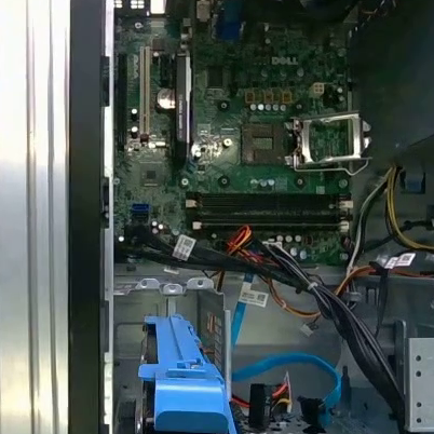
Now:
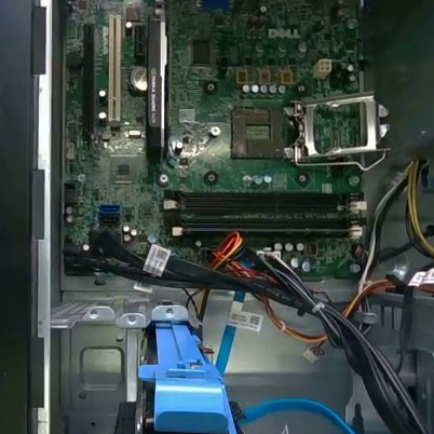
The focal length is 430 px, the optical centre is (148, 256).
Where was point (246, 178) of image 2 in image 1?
[253, 182]
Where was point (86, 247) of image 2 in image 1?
[122, 239]
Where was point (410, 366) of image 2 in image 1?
[390, 338]
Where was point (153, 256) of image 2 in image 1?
[181, 244]
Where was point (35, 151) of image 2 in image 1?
[102, 164]
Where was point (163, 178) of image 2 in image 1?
[184, 182]
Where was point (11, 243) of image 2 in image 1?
[86, 231]
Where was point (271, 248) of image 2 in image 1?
[274, 239]
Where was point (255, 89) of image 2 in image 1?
[260, 107]
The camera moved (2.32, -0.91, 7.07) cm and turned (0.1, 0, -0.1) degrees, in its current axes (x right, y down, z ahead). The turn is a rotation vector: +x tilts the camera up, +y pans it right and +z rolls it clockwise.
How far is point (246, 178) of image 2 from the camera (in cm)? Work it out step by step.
Match in image 1: (253, 182)
Lens distortion: small
Corrected for the turn = (253, 182) rotated by (-0.1, 0, 0.1) degrees = (253, 183)
Shift in x = 253 - 246 = 7 px, too small to triangulate
Depth by eye ≈ 35.3 cm
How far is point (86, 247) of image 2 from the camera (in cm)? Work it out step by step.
Match in image 1: (122, 239)
Lens distortion: small
Corrected for the turn = (122, 239) rotated by (-0.1, 0, 0.1) degrees = (122, 240)
Shift in x = 122 - 86 = 36 px
Pixels from centre = 122 - 148 = -26 px
Depth = (focal length · move right - pixels from centre · move ahead) / shift = (430 · 2.32 - (-26) · 7.07) / 36 = (997.6 - (-183.82)) / 36 = 1181.42 / 36 = 32.8 cm
